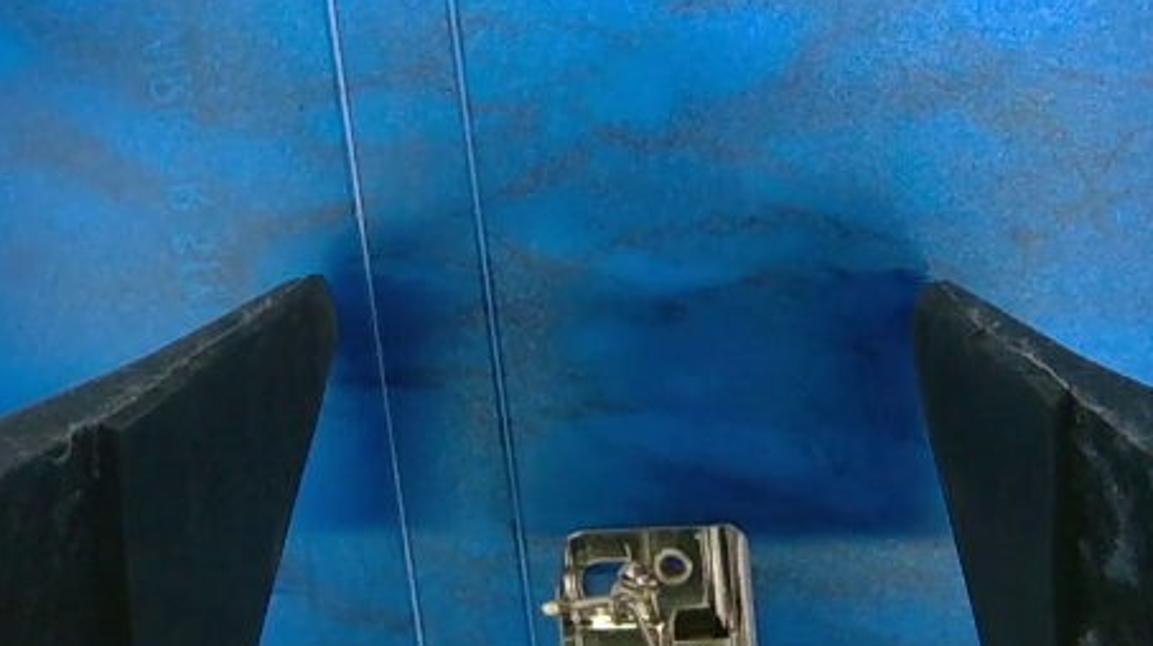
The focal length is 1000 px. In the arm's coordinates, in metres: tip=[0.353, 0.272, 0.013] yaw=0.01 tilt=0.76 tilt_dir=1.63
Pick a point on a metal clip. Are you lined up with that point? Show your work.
Metal clip: pixel (652, 606)
Spot straight below the gripper: (620, 304)
Offset right in the picture ≈ 0.004 m
Offset up in the picture ≈ -0.049 m
Picture right, in the arm's axes = (cos(yaw), sin(yaw)) = (cos(0.01), sin(0.01)) = (1.000, 0.010)
Picture up, in the arm's axes = (-sin(yaw), cos(yaw)) = (-0.010, 1.000)
Move = offset right * picture right + offset up * picture up = 0.004 * (1.000, 0.010) + (-0.049) * (-0.010, 1.000) = (0.004, -0.049) m
Target = tip + move = (0.353, 0.272) + (0.004, -0.049) = (0.357, 0.223) m
Length of the move = sqrt(0.004^2 + (-0.049)^2) = 0.049 m
Lined up (within 0.02 m)? 0.049 >= 0.02, so no
